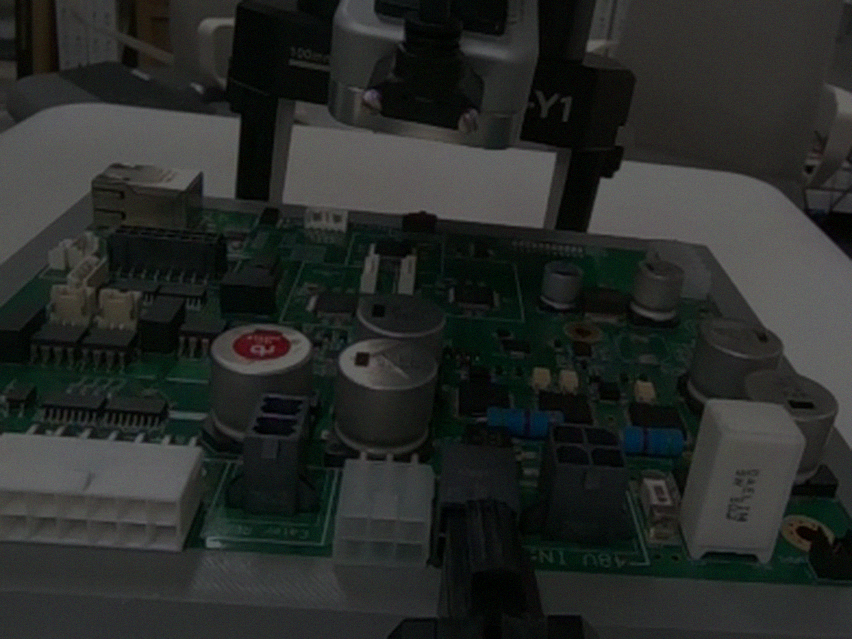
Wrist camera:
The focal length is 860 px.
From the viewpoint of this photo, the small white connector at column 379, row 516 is 12.8 centimeters away.
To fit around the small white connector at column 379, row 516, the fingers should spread 1.4 centimeters.
